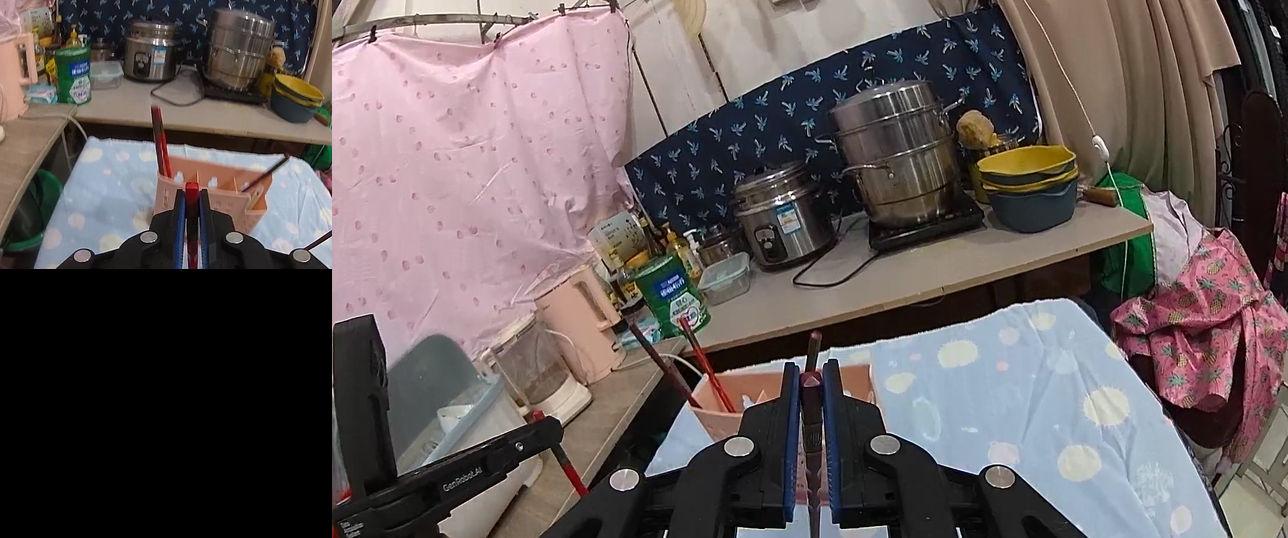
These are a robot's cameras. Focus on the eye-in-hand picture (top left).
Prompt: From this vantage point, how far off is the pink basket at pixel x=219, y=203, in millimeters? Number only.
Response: 295

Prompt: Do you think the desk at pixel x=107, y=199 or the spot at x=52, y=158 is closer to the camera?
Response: desk at pixel x=107, y=199

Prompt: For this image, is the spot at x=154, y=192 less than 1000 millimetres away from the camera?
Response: yes

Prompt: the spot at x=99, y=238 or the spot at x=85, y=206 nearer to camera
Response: spot at x=99, y=238

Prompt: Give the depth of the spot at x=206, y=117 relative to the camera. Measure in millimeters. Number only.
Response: 714

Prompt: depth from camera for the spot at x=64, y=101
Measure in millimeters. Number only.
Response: 667

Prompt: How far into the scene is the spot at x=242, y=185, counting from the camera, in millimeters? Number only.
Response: 350

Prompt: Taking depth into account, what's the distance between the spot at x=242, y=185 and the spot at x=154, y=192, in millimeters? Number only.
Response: 189

